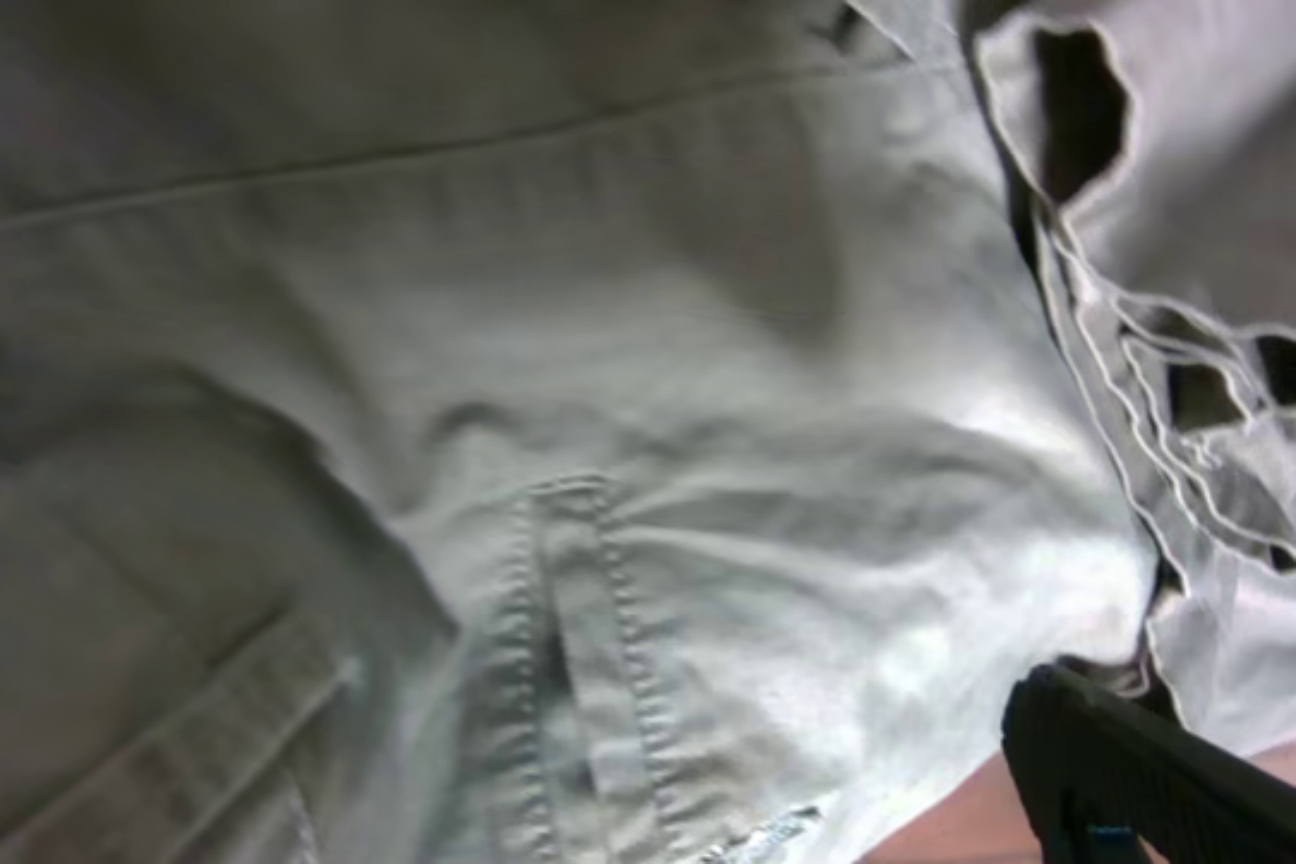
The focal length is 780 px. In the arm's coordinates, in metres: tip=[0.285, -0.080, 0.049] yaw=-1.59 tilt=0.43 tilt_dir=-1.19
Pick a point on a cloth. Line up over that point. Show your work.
Cloth: at (500, 502)
Spot straight below the gripper: (521, 535)
Offset right in the picture ≈ -0.003 m
Offset up in the picture ≈ 0.006 m
Picture right, in the arm's axes = (cos(yaw), sin(yaw)) = (cos(-1.59), sin(-1.59)) = (-0.019, -1.000)
Picture up, in the arm's axes = (-sin(yaw), cos(yaw)) = (1.000, -0.019)
Move = offset right × picture right + offset up × picture up = -0.003 × (-0.019, -1.000) + 0.006 × (1.000, -0.019) = (0.006, 0.003) m
Goal = tip + move = (0.285, -0.080) + (0.006, 0.003) = (0.291, -0.077) m
Distance to move = √(0.006² + 0.003²) = 0.007 m
Already lined up (within 0.02 m)? 0.007 < 0.02, so yes
